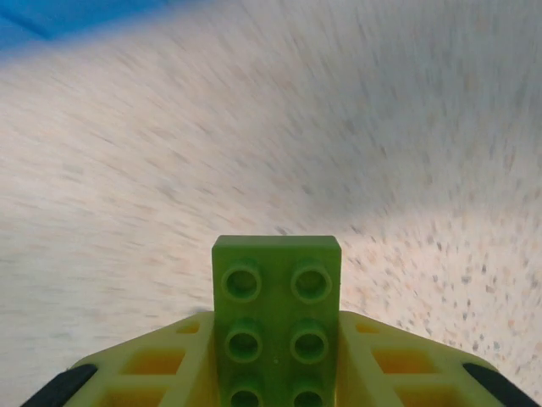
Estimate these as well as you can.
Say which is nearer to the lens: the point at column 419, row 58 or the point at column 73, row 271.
the point at column 419, row 58
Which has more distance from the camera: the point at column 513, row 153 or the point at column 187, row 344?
the point at column 513, row 153
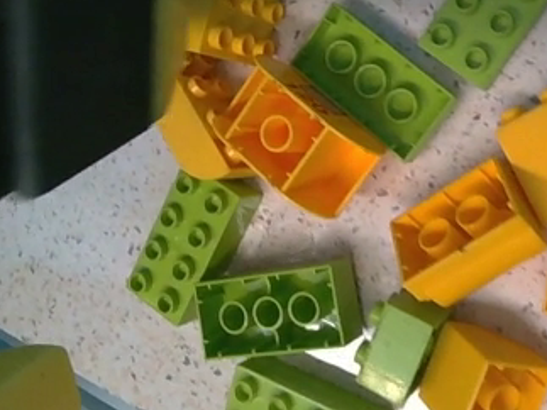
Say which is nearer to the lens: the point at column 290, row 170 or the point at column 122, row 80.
the point at column 122, row 80
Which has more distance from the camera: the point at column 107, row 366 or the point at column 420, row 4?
the point at column 107, row 366
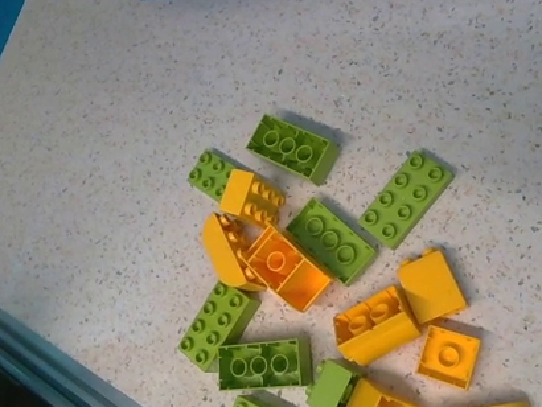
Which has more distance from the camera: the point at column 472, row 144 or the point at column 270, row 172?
the point at column 270, row 172
